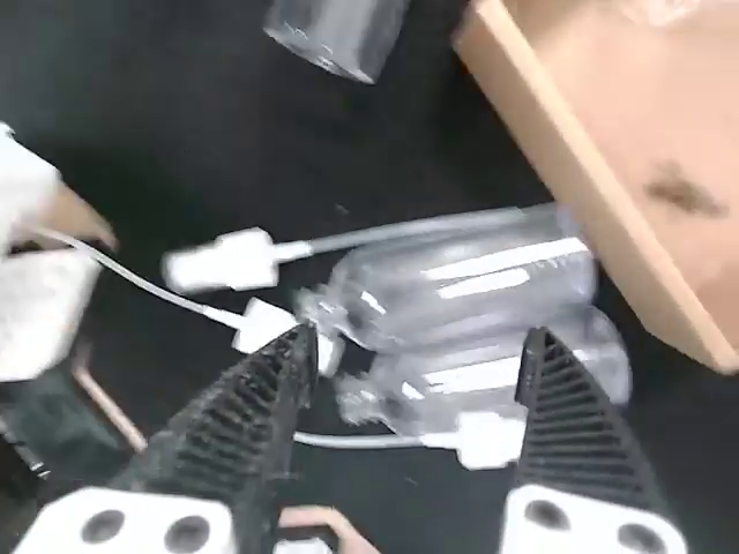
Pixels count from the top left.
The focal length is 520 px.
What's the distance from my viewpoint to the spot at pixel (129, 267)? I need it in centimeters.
The spot at pixel (129, 267) sits 23.1 centimetres from the camera.
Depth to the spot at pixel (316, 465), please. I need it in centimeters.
The scene depth at the spot at pixel (316, 465) is 24.7 centimetres.
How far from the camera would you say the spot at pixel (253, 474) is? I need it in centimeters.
Measured from the camera, the spot at pixel (253, 474) is 8.7 centimetres away.
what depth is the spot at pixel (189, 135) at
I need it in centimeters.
The estimated depth of the spot at pixel (189, 135) from the camera is 22.1 centimetres.
